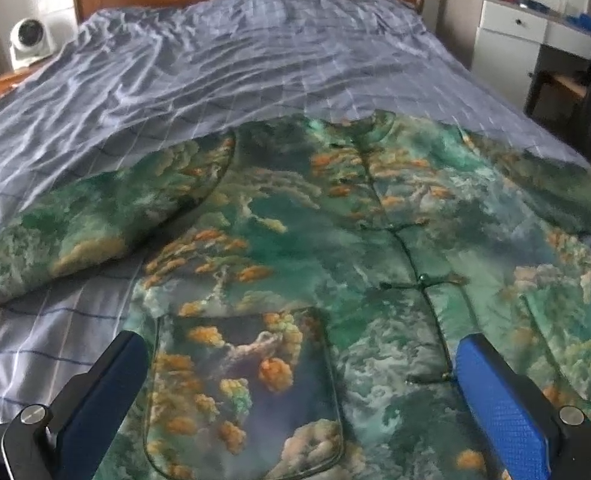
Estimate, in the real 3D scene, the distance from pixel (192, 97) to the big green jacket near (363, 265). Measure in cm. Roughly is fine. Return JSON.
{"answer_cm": 57}
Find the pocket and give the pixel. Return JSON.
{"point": [243, 397]}
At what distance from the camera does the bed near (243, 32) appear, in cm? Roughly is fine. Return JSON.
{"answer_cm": 126}
